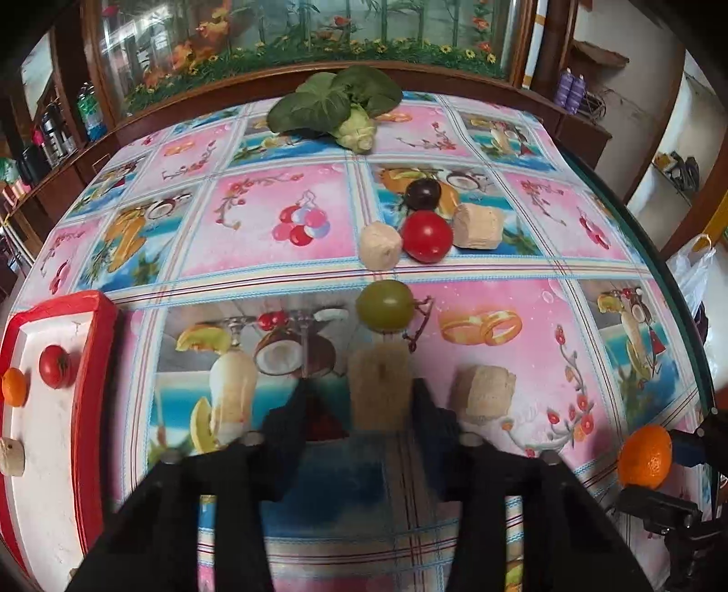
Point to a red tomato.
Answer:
[426, 236]

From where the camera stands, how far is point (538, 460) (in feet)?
0.214

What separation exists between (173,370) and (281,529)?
0.327 feet

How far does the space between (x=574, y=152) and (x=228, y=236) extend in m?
1.510

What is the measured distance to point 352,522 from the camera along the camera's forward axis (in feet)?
0.313

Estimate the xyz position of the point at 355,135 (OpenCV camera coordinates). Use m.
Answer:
(-0.004, -0.167, 0.225)

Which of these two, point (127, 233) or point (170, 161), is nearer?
point (127, 233)

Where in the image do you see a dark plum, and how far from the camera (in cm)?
[422,194], 17.8 cm

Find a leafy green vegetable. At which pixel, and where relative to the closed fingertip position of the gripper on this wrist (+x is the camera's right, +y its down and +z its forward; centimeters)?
(337, 107), offset (-2.1, -22.9, 8.1)

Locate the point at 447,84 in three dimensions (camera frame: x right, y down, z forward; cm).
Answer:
(34.5, -90.2, 78.3)

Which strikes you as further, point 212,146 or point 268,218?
point 212,146

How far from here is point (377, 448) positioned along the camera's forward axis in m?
0.113

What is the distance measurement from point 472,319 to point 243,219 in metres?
0.174

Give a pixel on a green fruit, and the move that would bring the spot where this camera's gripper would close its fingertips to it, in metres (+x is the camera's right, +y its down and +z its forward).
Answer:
[385,303], offset (0.012, -0.039, -0.004)

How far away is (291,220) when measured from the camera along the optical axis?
0.617 feet

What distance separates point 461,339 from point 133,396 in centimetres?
18.9

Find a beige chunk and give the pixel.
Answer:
[377, 392]

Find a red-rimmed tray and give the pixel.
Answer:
(97,337)

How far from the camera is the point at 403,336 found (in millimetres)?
141

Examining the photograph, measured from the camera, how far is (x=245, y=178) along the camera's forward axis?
22.3 centimetres

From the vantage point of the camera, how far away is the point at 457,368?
0.133m

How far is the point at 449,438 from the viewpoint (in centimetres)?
7.9

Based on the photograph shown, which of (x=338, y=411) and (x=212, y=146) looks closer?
(x=338, y=411)
